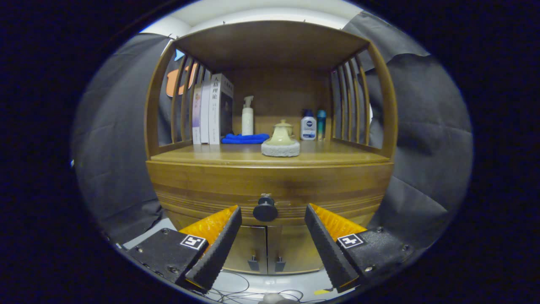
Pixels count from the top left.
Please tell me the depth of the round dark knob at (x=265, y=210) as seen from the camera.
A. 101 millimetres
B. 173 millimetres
B

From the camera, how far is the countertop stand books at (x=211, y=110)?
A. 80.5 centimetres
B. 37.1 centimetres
B

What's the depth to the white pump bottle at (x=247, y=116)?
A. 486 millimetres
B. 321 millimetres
A

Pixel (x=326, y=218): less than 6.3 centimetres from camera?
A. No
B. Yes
A

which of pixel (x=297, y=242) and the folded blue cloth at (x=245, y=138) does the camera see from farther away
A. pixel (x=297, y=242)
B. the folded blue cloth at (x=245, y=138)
B

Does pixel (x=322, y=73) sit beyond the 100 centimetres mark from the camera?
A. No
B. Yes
A

